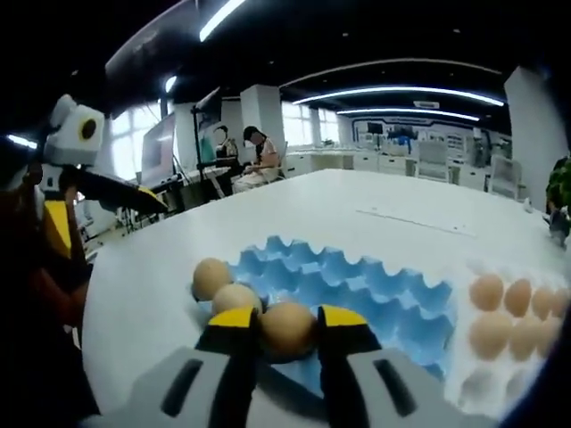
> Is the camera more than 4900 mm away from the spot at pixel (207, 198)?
no
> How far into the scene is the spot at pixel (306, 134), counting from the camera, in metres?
Roughly 5.554 m from the viewpoint.
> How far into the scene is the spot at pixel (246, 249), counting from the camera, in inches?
Roughly 9.1 in.
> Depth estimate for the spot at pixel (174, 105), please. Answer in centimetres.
Its depth is about 316.8 cm.
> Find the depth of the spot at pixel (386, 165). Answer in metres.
Somewhere near 2.151 m.
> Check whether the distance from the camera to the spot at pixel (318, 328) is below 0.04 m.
no
